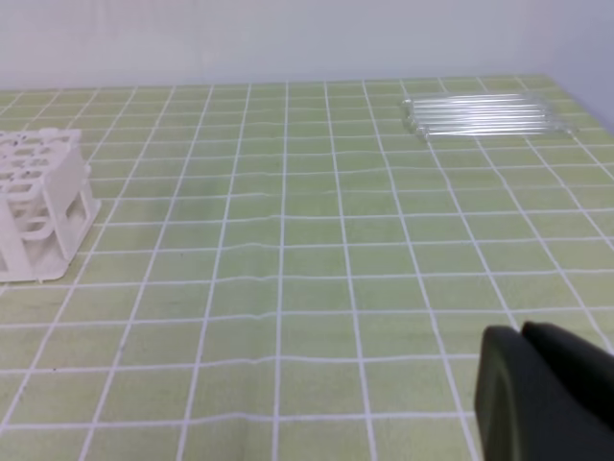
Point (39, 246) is 30 mm above the table.
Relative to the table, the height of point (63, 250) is 17 mm.
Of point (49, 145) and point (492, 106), point (492, 106) is lower.
